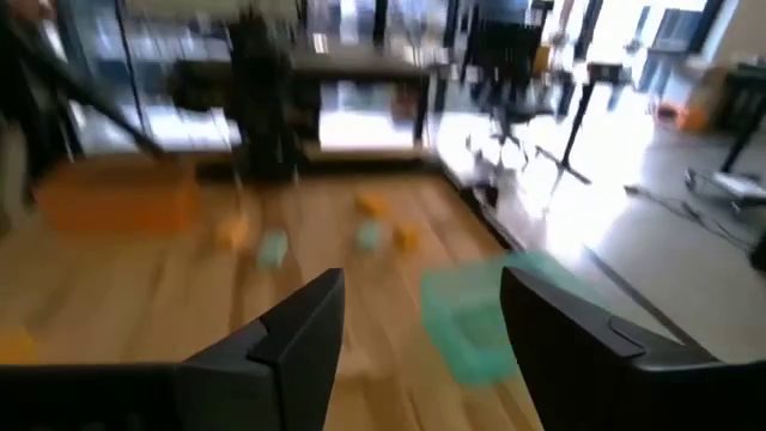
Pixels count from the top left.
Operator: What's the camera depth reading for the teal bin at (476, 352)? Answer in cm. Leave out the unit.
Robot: 36.3
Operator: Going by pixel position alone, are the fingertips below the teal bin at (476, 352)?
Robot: No
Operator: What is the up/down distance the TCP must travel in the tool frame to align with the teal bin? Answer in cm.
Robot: 19.2 down
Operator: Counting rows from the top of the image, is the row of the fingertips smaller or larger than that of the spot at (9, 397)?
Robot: Smaller
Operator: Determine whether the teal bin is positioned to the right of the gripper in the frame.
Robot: Yes
